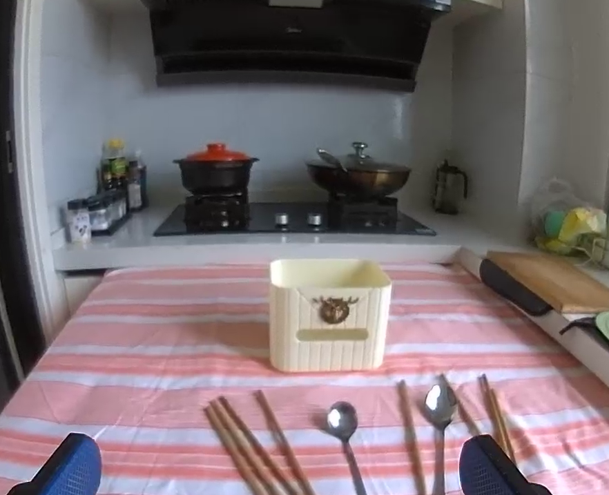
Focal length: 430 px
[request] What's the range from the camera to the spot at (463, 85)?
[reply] 1.4m
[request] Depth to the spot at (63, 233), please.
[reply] 1.0m
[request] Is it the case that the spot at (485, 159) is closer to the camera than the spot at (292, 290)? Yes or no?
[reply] no
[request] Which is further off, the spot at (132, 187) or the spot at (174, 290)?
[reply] the spot at (132, 187)
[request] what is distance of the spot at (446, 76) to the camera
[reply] 1.5m
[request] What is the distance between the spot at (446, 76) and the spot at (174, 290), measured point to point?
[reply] 1.3m
